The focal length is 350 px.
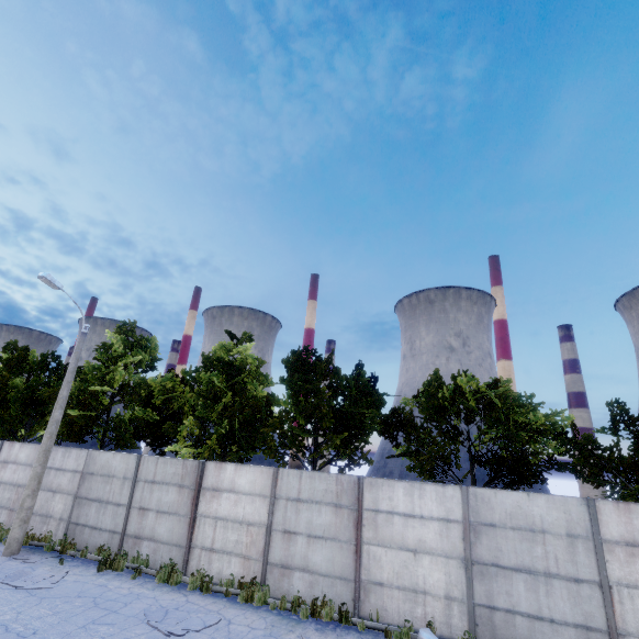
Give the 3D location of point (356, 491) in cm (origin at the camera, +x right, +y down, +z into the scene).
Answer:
(116, 547, 1089)

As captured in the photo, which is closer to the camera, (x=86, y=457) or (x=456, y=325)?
(x=86, y=457)

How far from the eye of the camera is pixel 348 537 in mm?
10456

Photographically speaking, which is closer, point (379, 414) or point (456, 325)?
point (379, 414)

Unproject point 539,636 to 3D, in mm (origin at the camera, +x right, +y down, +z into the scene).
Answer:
(5342, 7723, 8231)

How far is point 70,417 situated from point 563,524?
22704 mm

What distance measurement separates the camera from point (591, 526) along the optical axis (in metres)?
8.70

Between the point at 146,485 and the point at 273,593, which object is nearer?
the point at 273,593

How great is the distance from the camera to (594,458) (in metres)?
13.2

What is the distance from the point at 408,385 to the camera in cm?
7874

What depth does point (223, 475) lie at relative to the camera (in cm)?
1260

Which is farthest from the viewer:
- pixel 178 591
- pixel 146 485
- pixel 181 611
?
pixel 146 485

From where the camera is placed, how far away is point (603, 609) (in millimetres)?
8044

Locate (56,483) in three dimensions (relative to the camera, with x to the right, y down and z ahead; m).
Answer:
(-11.48, 7.24, 15.12)

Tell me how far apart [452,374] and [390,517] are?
276 inches

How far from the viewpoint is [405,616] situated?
8.86 m

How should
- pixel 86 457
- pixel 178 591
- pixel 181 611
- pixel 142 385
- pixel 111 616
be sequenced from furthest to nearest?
1. pixel 142 385
2. pixel 86 457
3. pixel 178 591
4. pixel 181 611
5. pixel 111 616

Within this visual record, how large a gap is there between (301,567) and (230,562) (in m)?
2.55

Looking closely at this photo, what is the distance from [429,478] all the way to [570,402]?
261ft

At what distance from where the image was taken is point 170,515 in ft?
41.4

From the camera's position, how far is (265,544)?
11.2 meters

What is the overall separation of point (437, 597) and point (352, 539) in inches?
103

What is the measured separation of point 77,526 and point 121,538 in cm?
247
